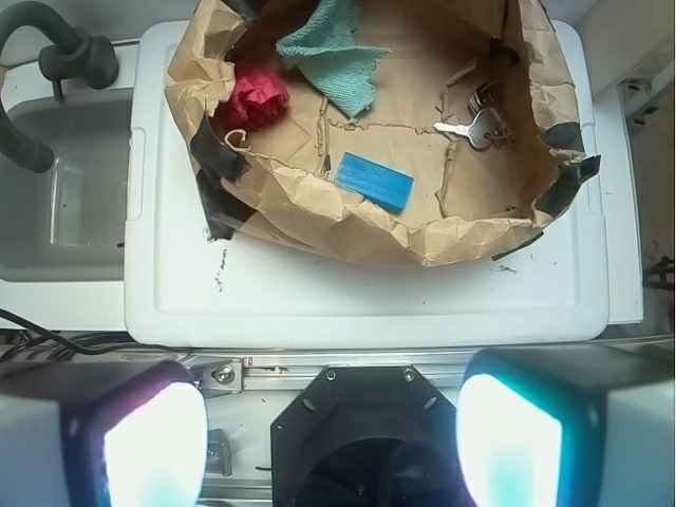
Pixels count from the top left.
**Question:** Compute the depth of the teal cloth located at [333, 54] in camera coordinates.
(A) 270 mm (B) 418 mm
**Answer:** A

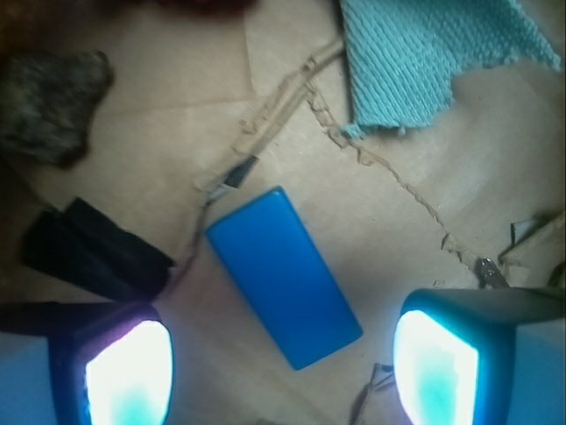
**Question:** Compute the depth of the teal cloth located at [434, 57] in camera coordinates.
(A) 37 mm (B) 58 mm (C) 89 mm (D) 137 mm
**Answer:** C

